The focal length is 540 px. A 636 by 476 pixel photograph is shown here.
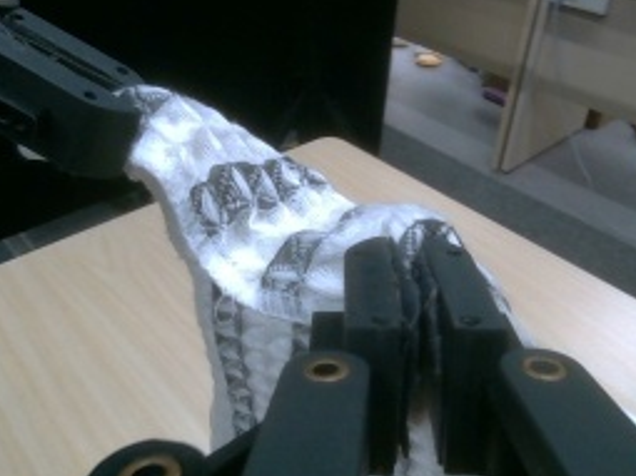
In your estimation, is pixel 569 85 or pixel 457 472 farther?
pixel 569 85

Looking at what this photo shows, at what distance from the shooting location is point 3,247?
4.065 feet

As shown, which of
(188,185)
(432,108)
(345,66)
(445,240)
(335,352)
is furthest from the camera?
(432,108)

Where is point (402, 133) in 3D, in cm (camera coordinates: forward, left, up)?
(208.3, -32.9, 40.4)

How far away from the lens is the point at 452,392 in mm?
74

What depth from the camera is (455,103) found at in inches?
90.54

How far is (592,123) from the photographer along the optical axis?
2124 millimetres

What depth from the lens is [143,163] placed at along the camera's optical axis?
0.428 feet

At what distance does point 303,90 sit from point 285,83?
0.076 m

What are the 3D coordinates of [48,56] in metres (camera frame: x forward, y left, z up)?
(0.142, 0.068, 0.046)

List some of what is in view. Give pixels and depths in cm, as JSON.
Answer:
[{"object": "bunched cloth", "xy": [248, 213], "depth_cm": 12.3}]

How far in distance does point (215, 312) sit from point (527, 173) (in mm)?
1905

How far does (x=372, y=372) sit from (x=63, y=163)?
106mm

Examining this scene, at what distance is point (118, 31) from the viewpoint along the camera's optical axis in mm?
1169

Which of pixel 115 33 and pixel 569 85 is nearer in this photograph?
pixel 115 33

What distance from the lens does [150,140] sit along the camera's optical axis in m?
0.133

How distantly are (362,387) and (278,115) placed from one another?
5.209 ft

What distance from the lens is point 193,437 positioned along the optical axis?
15.65 inches
